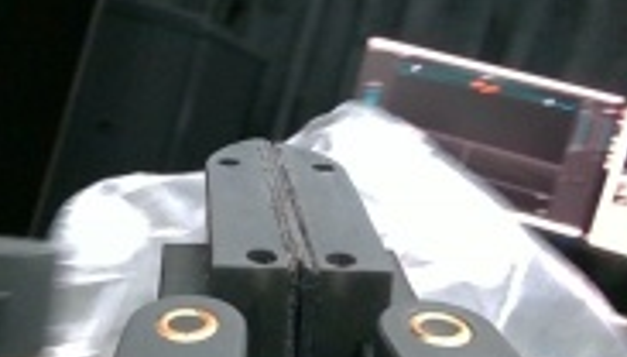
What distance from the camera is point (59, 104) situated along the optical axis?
1398 mm

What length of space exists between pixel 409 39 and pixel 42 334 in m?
2.041

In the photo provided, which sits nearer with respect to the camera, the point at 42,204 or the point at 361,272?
the point at 361,272

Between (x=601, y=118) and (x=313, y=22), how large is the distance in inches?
32.07

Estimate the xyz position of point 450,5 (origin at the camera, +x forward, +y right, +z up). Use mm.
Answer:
(2097, 366, 475)

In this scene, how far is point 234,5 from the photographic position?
2.235m

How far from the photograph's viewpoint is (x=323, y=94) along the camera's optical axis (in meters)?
2.176

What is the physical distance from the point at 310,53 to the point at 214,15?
32.7 centimetres

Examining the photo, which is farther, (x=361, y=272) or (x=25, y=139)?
(x=25, y=139)

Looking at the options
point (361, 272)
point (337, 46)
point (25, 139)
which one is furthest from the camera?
point (337, 46)

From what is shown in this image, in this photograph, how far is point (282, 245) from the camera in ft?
0.279

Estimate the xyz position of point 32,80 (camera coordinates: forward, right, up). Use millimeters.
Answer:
(1402, -553, 192)

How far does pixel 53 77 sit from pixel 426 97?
916mm

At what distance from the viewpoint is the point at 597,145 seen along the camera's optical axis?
5.967 ft

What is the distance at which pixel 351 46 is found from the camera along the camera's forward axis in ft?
7.075

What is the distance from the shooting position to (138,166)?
1594 millimetres

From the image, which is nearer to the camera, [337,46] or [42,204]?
[42,204]

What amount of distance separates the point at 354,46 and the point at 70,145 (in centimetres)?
91.4

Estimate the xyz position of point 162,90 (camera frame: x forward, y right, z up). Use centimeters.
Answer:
(158.4, -32.8, 19.0)

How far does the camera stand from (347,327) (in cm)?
8.1

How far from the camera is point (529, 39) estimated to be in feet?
6.735

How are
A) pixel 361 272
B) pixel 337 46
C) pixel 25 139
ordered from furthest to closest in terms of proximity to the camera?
1. pixel 337 46
2. pixel 25 139
3. pixel 361 272
